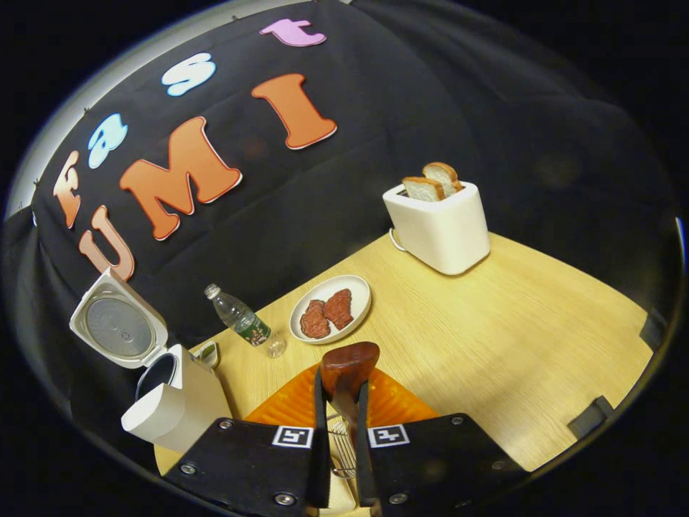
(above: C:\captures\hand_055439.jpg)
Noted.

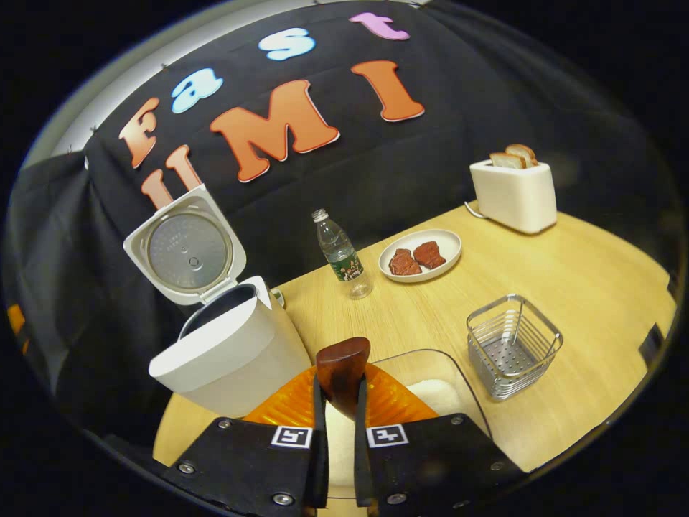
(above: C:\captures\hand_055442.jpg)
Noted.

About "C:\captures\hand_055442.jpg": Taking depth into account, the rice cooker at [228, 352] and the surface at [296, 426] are 196 mm apart.
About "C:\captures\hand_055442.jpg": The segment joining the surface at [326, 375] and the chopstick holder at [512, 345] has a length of 262 mm.
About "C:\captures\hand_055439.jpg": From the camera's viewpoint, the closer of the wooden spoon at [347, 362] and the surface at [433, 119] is the wooden spoon at [347, 362].
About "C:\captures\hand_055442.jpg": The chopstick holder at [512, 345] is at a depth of 216 mm.
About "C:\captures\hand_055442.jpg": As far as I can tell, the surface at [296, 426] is 65 mm from the camera.
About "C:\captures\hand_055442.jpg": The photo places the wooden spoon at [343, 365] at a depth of 96 mm.
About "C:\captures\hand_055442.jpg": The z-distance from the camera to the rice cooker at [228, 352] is 217 mm.
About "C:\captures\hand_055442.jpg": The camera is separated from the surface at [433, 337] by 305 mm.
